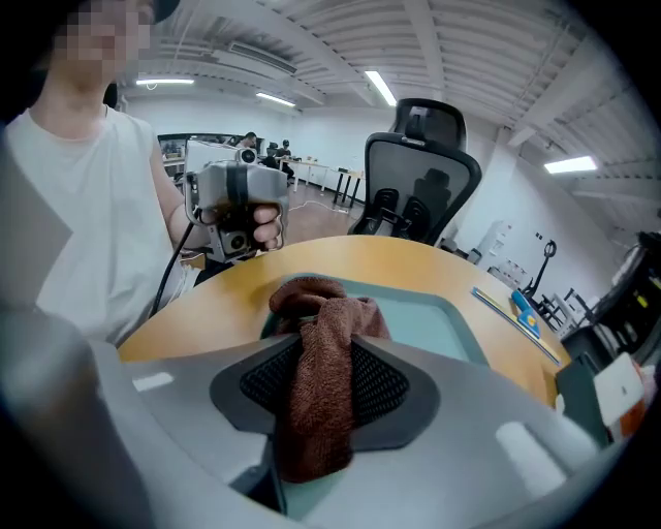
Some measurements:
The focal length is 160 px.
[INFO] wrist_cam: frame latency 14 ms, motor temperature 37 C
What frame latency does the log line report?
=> The log line reports a frame latency of 14 ms.
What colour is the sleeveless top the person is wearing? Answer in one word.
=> White
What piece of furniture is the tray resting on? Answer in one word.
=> Table
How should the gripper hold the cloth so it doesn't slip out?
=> Pinch a thick fold firmly.
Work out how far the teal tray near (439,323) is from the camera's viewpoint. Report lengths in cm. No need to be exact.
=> about 17 cm
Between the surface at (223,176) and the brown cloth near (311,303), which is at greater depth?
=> the brown cloth near (311,303)
